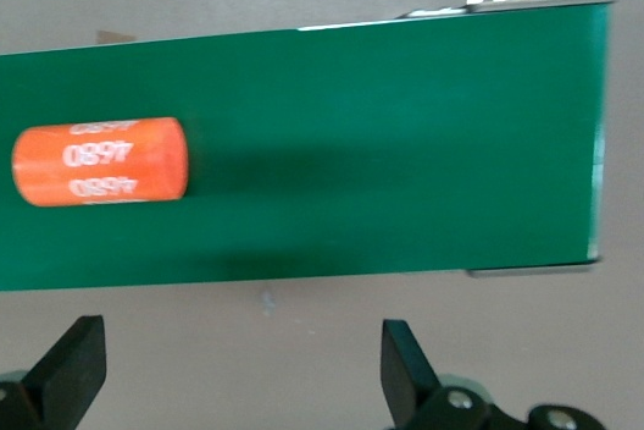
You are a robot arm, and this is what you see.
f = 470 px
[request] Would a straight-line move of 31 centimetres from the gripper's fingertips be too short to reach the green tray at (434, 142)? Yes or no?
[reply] No.
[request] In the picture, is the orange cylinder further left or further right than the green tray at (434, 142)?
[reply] left
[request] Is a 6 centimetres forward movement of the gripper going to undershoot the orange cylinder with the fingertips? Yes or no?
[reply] Yes.
